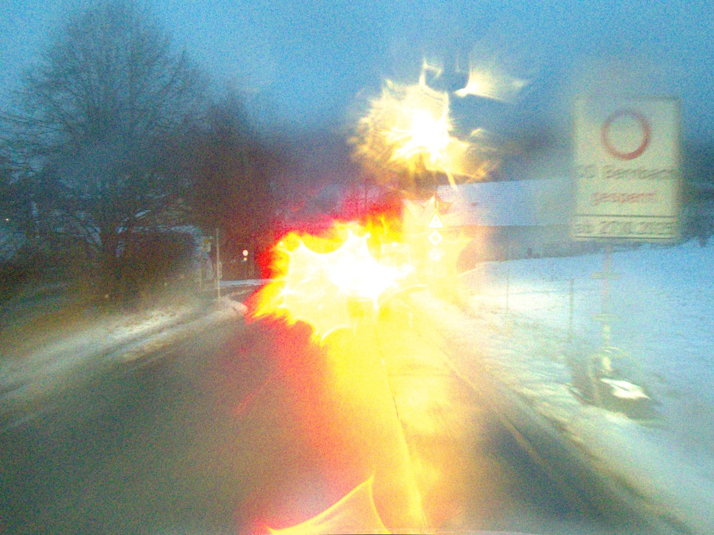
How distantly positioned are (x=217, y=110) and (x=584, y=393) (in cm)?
2362

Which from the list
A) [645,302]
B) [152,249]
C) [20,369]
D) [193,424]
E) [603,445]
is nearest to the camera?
[603,445]

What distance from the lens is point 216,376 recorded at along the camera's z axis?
406 inches

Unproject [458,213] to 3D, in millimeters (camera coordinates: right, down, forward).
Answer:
(3801, -1921, 26699)

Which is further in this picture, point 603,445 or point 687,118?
point 687,118

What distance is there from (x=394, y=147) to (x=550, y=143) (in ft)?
61.3

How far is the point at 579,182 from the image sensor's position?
818 centimetres

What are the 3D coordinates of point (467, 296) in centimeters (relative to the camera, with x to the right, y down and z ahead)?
(408, 102, 2646)

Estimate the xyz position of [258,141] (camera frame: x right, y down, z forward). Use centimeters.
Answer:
(-843, -1020, 6163)

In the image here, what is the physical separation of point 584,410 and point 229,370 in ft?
17.3

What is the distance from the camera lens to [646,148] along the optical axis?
322 inches

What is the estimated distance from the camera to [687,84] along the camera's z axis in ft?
26.5

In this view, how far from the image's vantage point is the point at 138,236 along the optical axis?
1064 inches

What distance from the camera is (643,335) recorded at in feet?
49.6

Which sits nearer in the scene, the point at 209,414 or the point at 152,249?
the point at 209,414

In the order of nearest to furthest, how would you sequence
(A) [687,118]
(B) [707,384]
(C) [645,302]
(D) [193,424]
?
(D) [193,424], (A) [687,118], (B) [707,384], (C) [645,302]

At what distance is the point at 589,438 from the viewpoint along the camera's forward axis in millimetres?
6404

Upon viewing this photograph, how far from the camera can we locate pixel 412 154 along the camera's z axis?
1049 inches

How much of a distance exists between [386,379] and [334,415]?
2305mm

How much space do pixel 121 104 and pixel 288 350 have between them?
1859 centimetres

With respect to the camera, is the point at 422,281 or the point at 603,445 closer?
the point at 603,445

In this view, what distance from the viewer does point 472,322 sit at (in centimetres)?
1822

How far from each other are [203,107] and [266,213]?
34.4 metres
